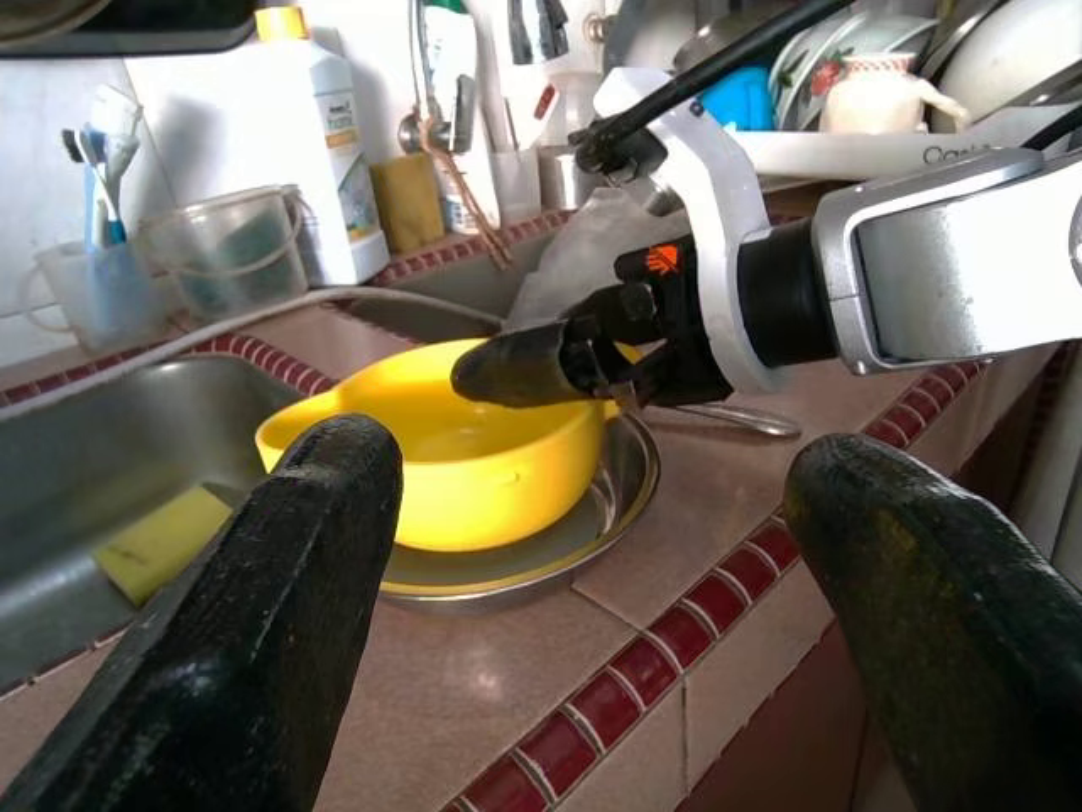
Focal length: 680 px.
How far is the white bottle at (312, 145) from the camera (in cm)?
57.6
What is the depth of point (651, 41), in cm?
85.4
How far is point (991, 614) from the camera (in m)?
0.061
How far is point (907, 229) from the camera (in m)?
0.182
